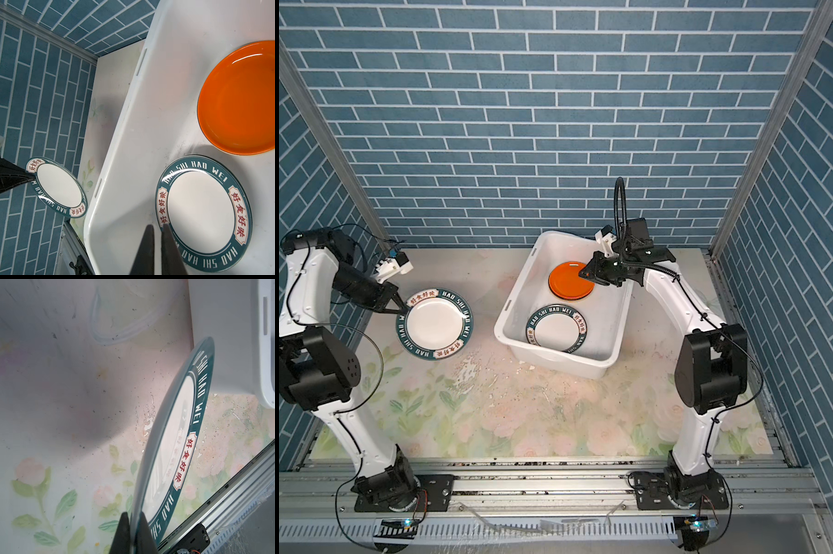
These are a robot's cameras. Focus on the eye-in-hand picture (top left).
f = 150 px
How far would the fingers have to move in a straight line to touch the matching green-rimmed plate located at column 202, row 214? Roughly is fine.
About 0.22 m straight-line.
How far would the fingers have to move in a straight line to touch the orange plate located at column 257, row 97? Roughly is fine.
About 0.23 m straight-line.
